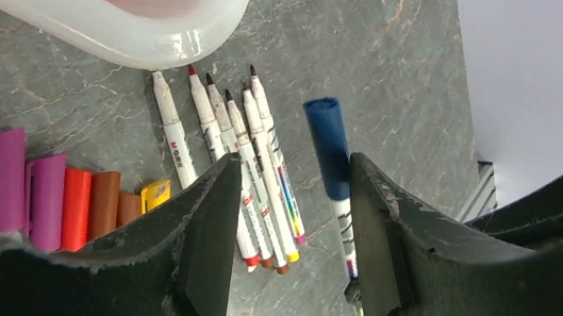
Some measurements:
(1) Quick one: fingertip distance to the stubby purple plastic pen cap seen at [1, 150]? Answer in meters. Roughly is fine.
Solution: Around 0.12 m
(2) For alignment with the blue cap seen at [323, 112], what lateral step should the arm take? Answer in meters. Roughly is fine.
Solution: Right 0.01 m
